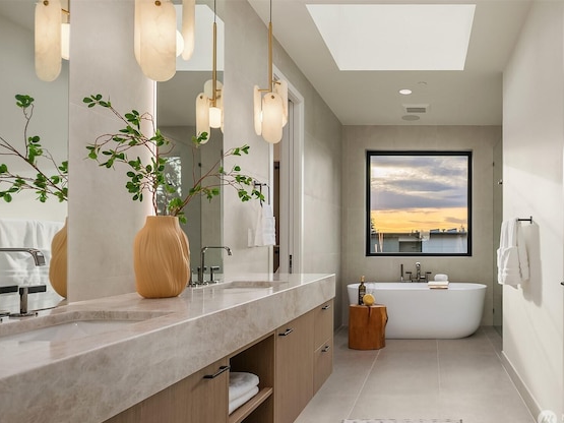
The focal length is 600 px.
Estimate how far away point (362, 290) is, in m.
6.16
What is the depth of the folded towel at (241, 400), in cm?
235.2
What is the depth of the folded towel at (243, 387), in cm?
243.2
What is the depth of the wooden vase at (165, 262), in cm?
231.6
